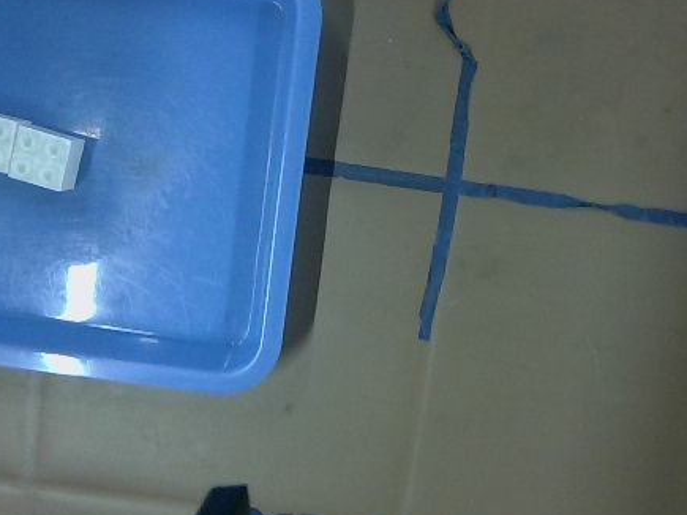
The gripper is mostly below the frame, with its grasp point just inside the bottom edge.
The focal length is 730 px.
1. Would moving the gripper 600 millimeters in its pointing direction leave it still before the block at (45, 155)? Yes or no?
No
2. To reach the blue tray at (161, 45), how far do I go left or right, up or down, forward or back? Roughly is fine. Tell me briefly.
Should be 166 millimeters left, 140 millimeters up and 300 millimeters forward.
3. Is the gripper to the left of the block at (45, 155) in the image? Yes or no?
No
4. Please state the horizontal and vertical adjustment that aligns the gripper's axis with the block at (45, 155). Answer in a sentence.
In the gripper's frame, pointing the fingers straight at the block at (45, 155) calls for a shift of 233 millimeters left and 73 millimeters up.
